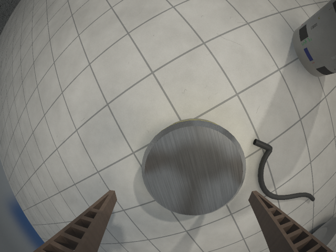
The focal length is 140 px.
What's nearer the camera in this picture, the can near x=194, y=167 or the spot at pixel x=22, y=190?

The can near x=194, y=167

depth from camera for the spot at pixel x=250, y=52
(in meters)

0.116 meters

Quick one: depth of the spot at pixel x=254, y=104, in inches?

4.8 inches

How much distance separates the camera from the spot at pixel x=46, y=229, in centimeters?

23.0 centimeters

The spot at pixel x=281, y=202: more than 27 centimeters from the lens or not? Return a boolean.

False

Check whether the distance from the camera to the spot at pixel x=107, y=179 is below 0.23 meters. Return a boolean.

True

